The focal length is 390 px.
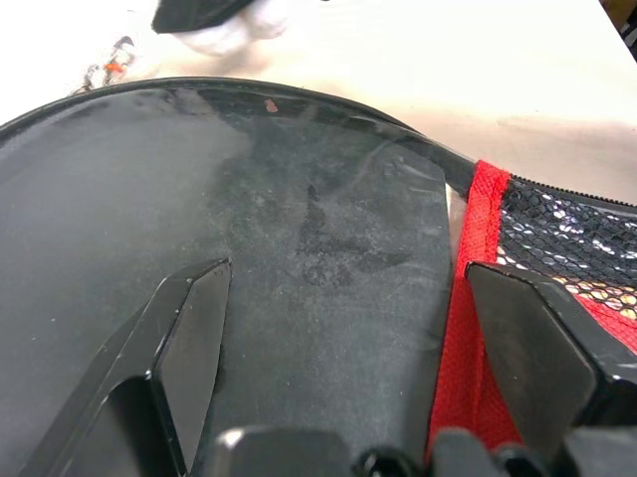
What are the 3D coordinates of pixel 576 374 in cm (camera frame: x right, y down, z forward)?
(4.3, 2.2, 6.4)

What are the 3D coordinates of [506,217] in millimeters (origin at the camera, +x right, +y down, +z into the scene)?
(59, -8, 123)

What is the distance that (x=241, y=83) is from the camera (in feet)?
0.579

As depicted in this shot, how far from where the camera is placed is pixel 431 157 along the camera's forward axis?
15.4 centimetres

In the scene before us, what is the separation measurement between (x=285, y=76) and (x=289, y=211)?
0.371ft

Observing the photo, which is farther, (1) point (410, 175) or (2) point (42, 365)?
(1) point (410, 175)

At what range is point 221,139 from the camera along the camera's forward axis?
15.9 centimetres

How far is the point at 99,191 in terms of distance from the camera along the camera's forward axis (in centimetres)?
13.8

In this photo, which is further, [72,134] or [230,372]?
[72,134]

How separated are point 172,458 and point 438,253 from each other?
0.094 m

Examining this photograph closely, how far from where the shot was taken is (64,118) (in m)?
0.161

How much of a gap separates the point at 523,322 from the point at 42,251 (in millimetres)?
134

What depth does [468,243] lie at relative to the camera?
0.409 feet

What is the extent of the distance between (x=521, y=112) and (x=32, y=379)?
9.15 inches

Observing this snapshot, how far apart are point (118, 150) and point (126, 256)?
2.14 inches

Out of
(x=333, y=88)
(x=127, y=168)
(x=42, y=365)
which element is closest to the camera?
(x=42, y=365)

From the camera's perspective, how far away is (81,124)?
16.0cm

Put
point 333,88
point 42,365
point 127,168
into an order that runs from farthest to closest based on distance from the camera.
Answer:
point 333,88
point 127,168
point 42,365

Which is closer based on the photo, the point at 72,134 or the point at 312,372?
the point at 312,372

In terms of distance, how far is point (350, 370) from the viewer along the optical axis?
0.101m

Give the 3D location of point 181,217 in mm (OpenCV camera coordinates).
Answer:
(-46, -8, 133)

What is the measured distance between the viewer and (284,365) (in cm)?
10.2

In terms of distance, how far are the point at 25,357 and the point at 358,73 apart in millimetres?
205
